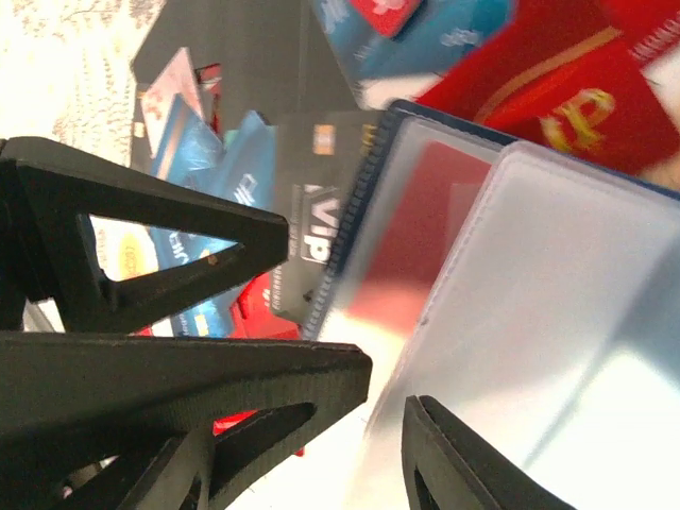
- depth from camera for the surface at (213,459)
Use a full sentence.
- From the lens, the surface at (213,459) is about 9.2cm away.
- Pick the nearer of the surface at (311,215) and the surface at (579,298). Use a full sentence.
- Of the surface at (311,215) and the surface at (579,298), the lower depth value goes to the surface at (579,298).
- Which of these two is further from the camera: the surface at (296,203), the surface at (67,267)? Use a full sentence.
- Out of the surface at (296,203) and the surface at (67,267), the one further from the camera is the surface at (296,203).
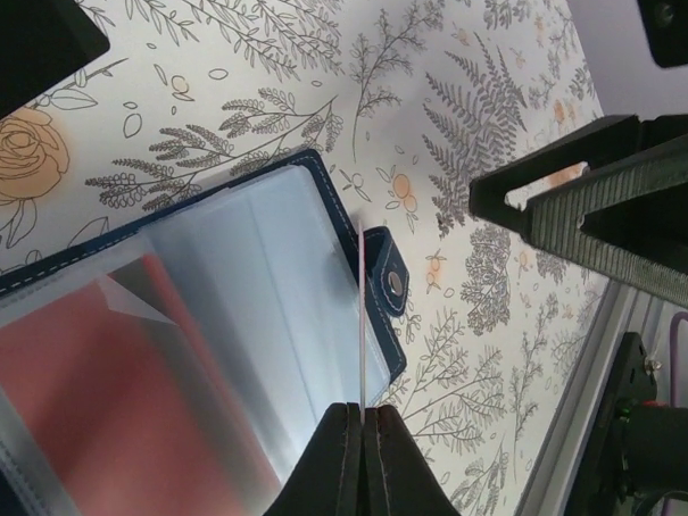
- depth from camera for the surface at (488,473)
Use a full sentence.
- From the lens, the surface at (488,473) is about 26.0cm away.
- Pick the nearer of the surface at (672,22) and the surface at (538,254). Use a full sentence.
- Of the surface at (672,22) and the surface at (538,254), the lower depth value goes to the surface at (672,22).
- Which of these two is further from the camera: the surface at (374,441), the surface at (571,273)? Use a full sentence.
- Out of the surface at (374,441) and the surface at (571,273), the one further from the camera is the surface at (571,273).
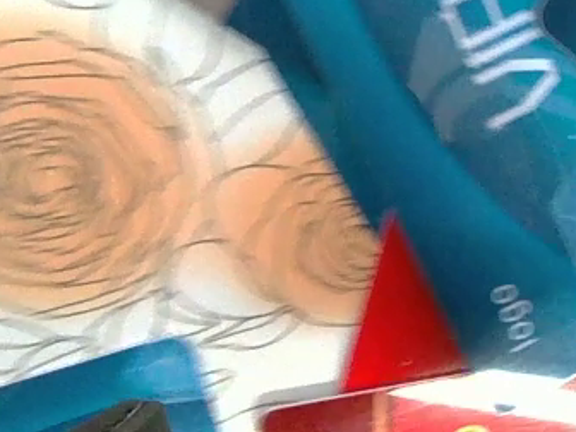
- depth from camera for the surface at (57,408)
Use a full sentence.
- From the lens, the surface at (57,408) is about 11.7cm away.
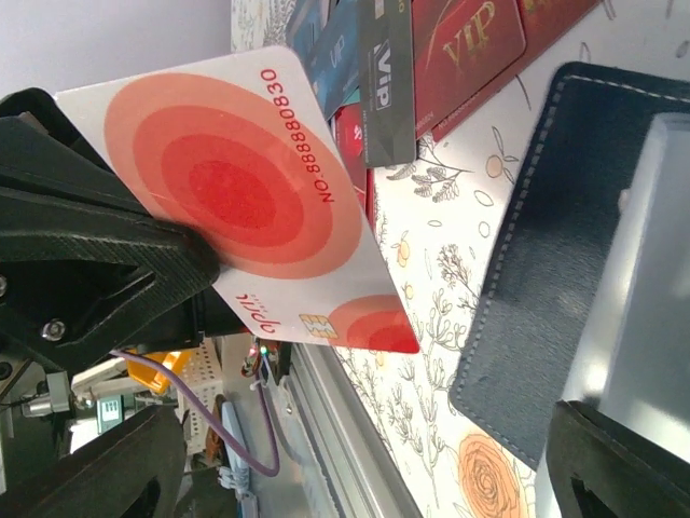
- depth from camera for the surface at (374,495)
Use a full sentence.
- From the lens, the surface at (374,495) is about 27.1cm away.
